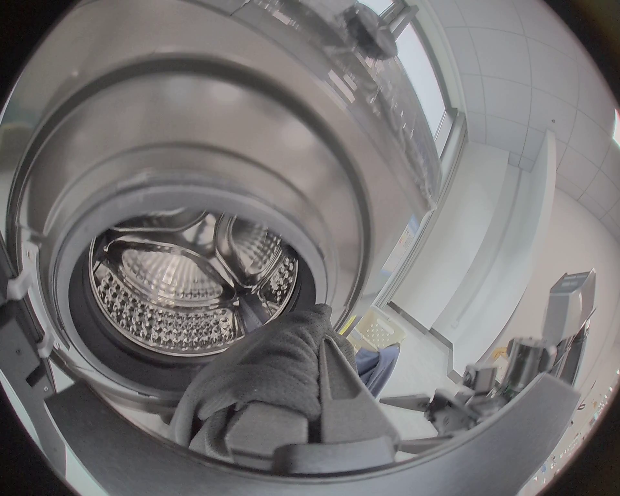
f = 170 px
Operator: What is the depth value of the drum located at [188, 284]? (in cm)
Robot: 39.1
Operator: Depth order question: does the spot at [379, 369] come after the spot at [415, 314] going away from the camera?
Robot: No
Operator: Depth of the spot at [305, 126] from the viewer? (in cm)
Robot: 11.0
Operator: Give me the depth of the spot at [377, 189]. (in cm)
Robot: 17.4
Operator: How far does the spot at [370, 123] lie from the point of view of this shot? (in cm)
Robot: 12.6
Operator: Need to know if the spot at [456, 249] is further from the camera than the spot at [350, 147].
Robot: Yes
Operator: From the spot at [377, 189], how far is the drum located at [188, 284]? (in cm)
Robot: 49.0
